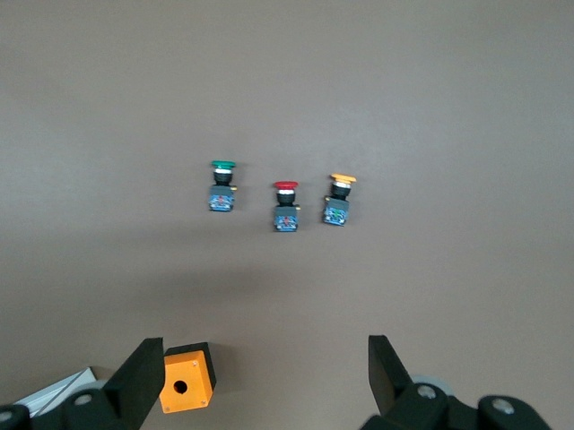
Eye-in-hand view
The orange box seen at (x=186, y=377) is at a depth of 20.9 inches.
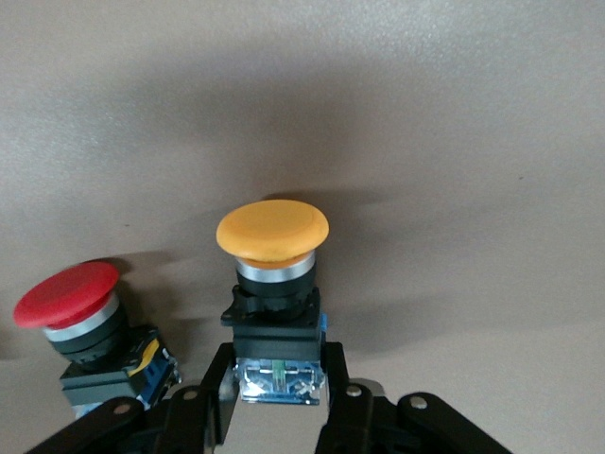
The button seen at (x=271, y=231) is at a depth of 5.0 inches.
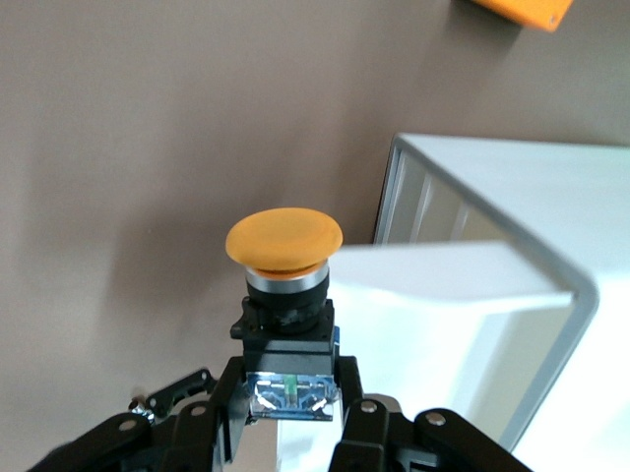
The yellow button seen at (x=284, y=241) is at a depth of 5.0 inches.
